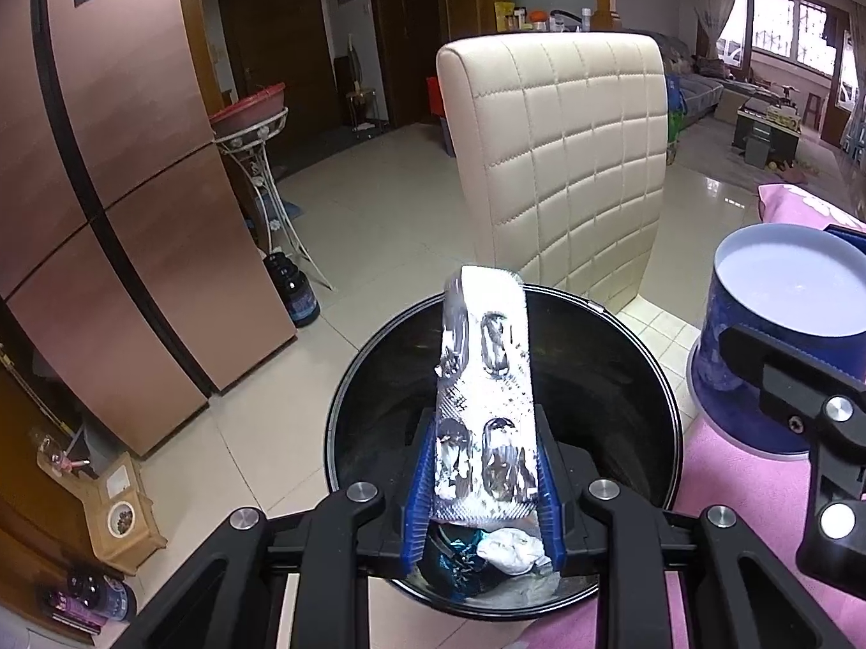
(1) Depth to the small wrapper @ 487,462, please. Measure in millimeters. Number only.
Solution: 92
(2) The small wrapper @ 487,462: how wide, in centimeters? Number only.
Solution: 2.5
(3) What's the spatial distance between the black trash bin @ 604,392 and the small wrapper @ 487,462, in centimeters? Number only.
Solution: 22.0
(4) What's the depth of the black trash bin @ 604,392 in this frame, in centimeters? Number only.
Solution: 29.0
